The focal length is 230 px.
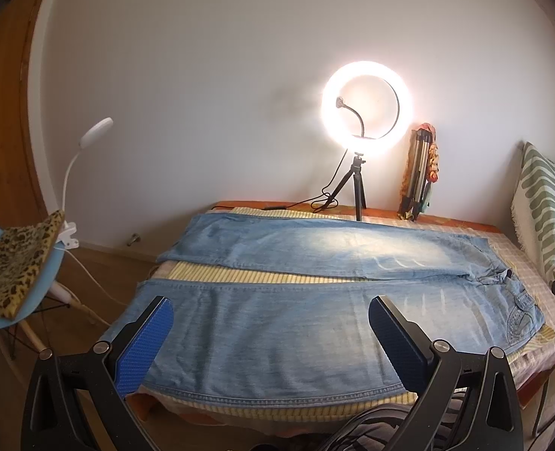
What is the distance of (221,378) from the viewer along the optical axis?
10.15 inches

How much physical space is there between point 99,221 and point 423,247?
4.623ft

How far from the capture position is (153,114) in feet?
2.247

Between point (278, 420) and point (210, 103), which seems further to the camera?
point (210, 103)

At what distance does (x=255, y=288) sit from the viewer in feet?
1.360

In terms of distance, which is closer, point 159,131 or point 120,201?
point 159,131

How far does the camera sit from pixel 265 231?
590mm

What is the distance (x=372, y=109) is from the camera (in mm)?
572

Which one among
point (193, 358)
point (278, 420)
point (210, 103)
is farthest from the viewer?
point (210, 103)

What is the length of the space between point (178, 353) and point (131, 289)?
0.807 metres

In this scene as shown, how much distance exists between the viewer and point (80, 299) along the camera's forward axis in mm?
782

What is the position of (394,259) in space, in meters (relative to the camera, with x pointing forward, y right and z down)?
(0.487, 0.271, 0.078)

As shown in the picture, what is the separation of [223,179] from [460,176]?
875mm

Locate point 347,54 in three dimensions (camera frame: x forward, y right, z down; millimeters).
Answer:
(524, 205, -499)

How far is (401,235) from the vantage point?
581mm

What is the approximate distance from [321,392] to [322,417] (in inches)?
1.48

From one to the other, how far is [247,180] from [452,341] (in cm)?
73.3

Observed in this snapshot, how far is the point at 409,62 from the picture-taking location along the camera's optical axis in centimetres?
49.6

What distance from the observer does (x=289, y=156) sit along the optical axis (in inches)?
28.25

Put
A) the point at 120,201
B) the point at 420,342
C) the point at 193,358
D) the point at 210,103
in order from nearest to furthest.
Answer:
the point at 420,342, the point at 193,358, the point at 210,103, the point at 120,201

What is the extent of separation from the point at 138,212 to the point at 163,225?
0.476ft

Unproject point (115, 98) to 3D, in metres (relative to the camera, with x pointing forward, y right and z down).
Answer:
(0.653, -0.640, -0.504)

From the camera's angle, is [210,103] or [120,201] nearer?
[210,103]
